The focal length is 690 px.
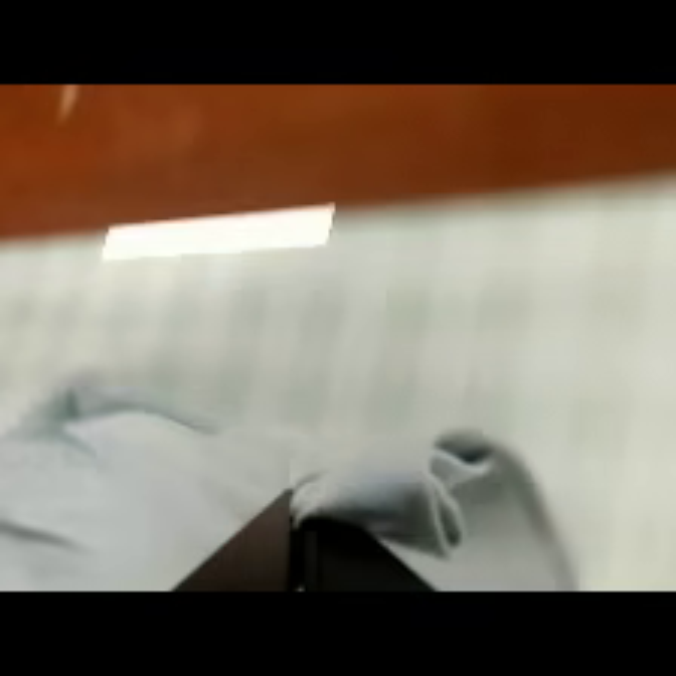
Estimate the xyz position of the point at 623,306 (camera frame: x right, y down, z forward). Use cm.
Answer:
(23.8, -5.0, 50.0)

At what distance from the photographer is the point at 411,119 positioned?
2.031ft

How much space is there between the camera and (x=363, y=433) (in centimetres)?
56.4

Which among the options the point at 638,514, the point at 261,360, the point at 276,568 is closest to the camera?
the point at 276,568

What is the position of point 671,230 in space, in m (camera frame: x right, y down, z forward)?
(0.270, -0.103, 0.496)

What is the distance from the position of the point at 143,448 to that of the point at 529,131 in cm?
43.7

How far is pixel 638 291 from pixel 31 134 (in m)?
0.691

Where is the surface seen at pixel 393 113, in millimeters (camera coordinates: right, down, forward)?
(91, -238, 626)

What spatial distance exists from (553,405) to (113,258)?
1.592 feet

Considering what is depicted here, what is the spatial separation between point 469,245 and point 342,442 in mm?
192

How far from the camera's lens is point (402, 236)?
0.597 metres

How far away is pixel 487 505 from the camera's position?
0.503 metres

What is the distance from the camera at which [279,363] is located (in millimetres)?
618

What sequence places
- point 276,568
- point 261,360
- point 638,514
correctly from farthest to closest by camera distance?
point 261,360
point 638,514
point 276,568

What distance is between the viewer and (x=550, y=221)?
54.1 cm

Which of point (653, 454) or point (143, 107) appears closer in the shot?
point (653, 454)

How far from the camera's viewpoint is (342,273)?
61.5cm

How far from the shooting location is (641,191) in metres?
0.514

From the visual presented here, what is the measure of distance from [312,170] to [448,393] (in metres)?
0.263

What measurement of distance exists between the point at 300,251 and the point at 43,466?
33.1cm

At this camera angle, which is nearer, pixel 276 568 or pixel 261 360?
pixel 276 568

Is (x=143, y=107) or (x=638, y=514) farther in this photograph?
(x=143, y=107)

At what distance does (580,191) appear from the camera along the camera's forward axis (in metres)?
0.536
